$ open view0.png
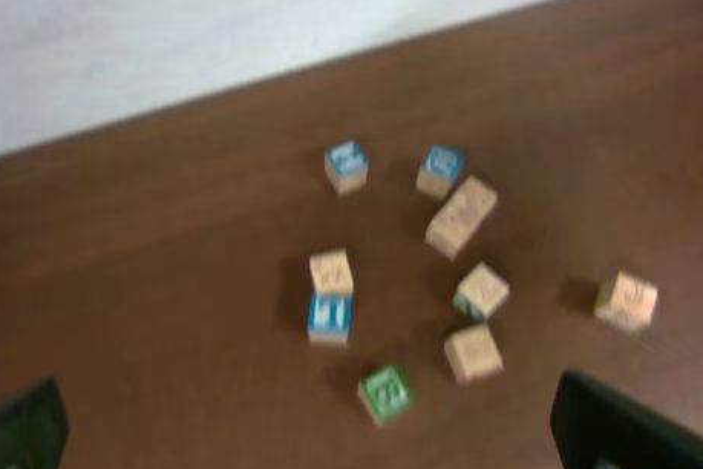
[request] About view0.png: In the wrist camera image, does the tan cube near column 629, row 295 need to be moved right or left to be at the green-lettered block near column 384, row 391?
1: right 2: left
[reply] 2
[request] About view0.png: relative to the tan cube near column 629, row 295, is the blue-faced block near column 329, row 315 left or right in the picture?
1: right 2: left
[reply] 2
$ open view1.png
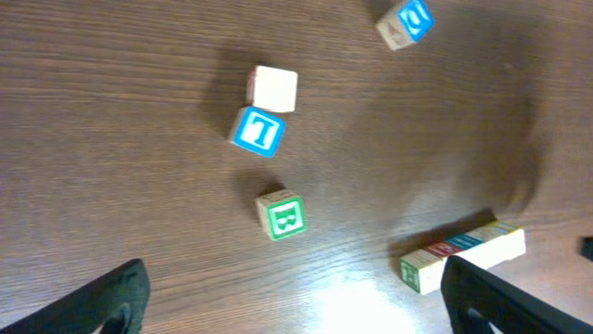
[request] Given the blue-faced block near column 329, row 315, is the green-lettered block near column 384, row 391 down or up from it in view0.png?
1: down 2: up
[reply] 1
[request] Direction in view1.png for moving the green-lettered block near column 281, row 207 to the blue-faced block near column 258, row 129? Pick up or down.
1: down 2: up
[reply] 2
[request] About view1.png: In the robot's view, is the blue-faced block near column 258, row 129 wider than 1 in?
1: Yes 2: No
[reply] 1
